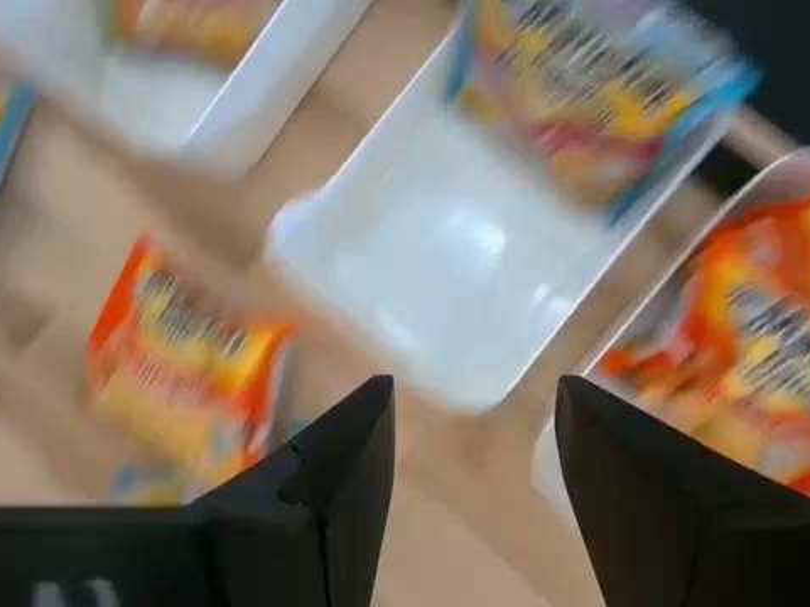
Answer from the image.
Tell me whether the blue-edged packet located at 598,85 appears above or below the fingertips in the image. In the image, the blue-edged packet located at 598,85 is above the fingertips.
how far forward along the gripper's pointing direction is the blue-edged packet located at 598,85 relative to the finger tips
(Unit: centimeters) Something like 17.3 cm.
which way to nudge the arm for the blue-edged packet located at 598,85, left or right Right, as far as I can tell.
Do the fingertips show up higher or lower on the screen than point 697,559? In the 2D image, the fingertips appear higher than point 697,559.
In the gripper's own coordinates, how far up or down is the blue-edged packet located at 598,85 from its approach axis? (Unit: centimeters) Shift 6.4 cm up.
